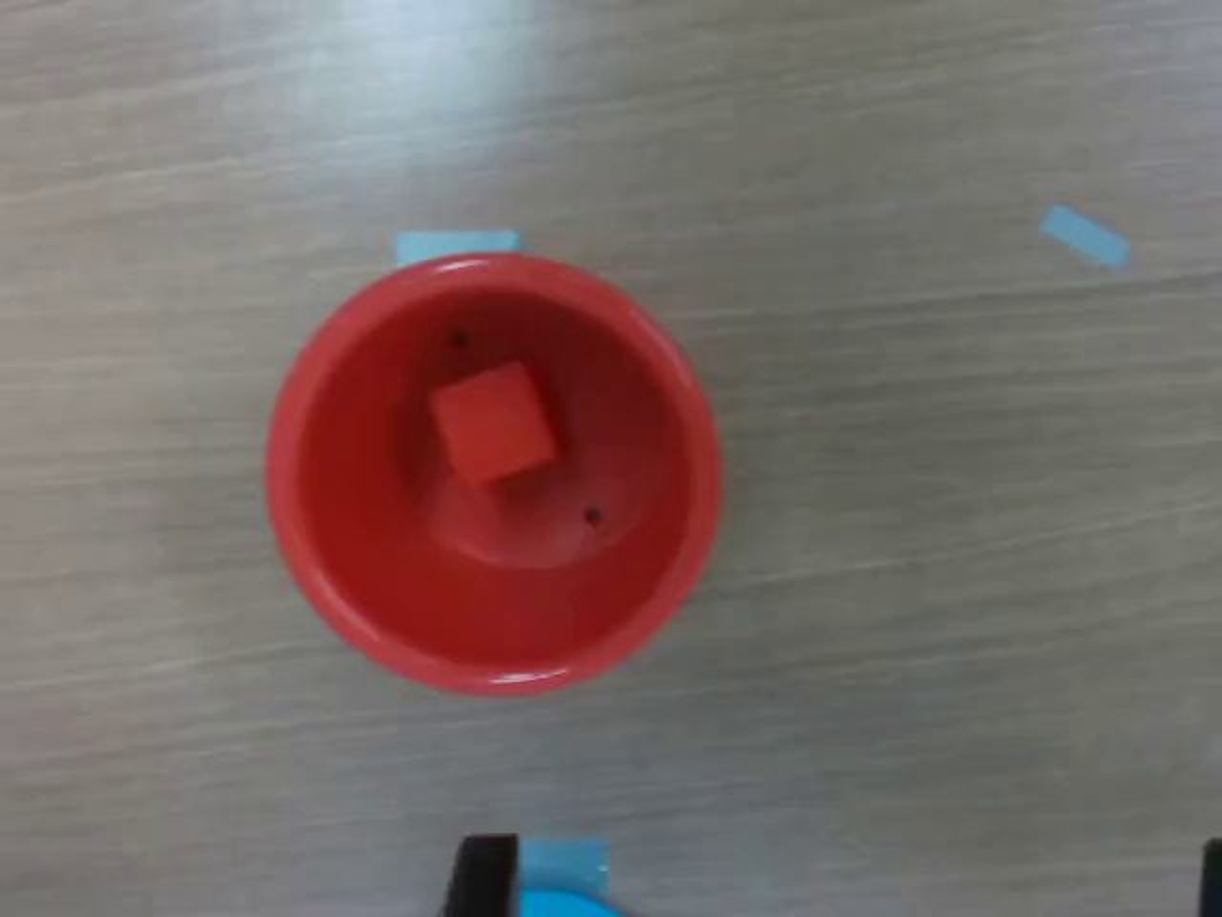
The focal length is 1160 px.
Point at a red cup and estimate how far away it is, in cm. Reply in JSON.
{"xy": [493, 472], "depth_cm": 28.3}
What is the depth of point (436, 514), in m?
0.314
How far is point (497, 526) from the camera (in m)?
0.315
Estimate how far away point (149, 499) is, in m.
0.325
